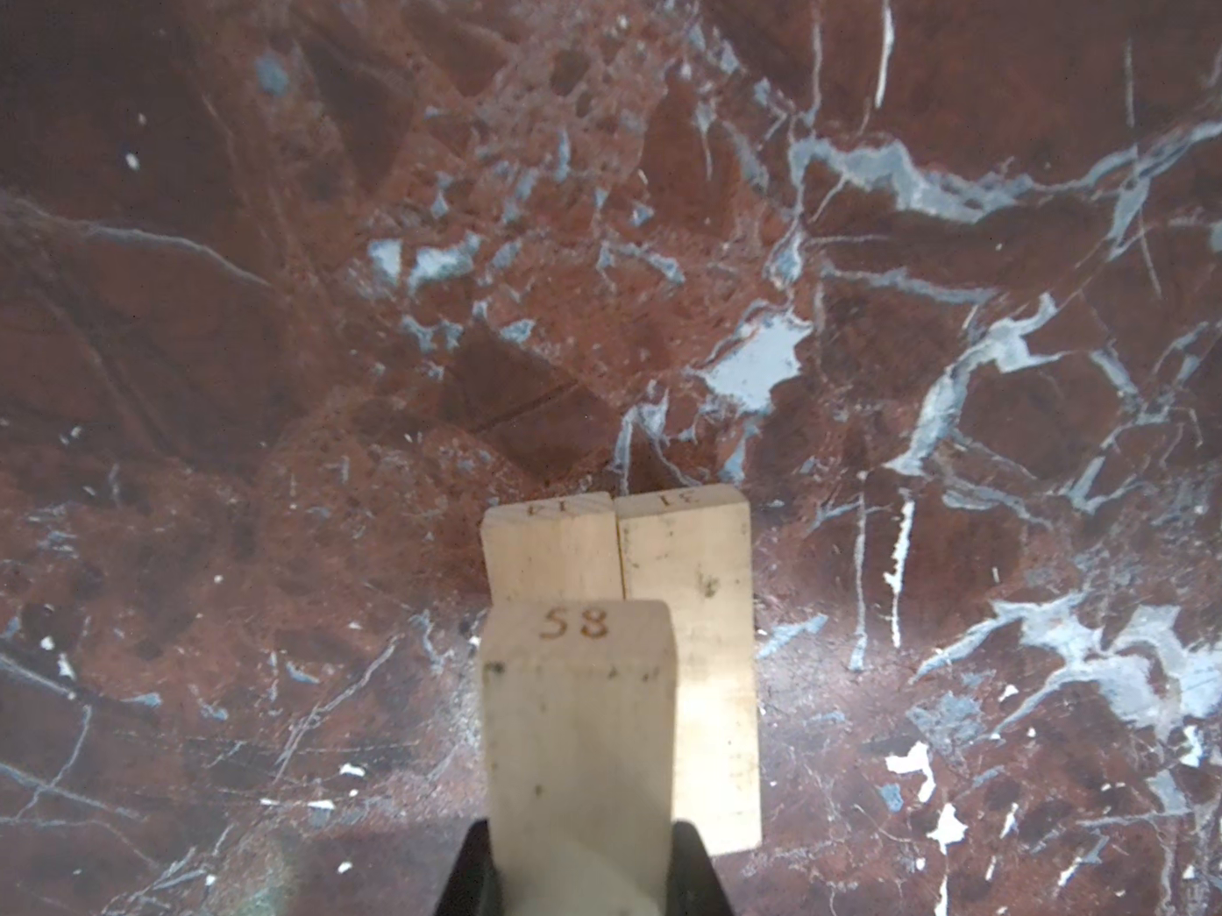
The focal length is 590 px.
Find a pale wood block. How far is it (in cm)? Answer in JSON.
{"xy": [580, 663], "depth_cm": 7.2}
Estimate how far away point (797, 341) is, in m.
0.116
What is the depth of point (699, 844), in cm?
8.7
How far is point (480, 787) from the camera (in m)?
0.138
